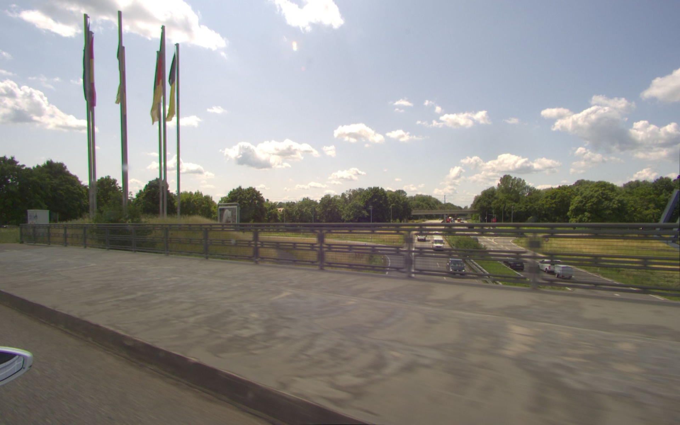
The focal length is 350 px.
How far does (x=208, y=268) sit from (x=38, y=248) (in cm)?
1177

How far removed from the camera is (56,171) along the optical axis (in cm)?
6804

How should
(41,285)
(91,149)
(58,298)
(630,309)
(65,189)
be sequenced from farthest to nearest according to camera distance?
(65,189), (91,149), (630,309), (41,285), (58,298)

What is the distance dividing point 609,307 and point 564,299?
8.56 m

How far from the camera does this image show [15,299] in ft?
20.6

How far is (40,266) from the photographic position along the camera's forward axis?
9722 millimetres

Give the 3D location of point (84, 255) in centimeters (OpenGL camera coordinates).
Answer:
(-878, -122, -1192)

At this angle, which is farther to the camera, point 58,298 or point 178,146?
point 178,146

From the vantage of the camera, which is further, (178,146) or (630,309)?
(178,146)

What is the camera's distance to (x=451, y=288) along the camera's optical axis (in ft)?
119

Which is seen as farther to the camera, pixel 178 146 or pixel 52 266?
pixel 178 146

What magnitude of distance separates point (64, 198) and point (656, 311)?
314ft

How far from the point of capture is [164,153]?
34.9 metres

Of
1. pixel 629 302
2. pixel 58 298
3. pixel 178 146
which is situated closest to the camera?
pixel 58 298

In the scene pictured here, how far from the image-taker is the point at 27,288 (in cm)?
669

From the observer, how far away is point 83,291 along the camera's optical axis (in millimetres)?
6374

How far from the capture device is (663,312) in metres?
28.0

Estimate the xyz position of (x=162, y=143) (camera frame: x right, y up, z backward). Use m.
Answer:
(-20.76, 8.44, -40.46)

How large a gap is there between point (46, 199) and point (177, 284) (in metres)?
78.0

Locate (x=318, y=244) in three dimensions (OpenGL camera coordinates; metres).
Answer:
(-0.50, -0.56, -8.05)

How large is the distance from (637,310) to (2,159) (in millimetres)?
89122

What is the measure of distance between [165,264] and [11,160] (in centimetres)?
7290

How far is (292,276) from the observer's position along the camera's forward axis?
7.36 m
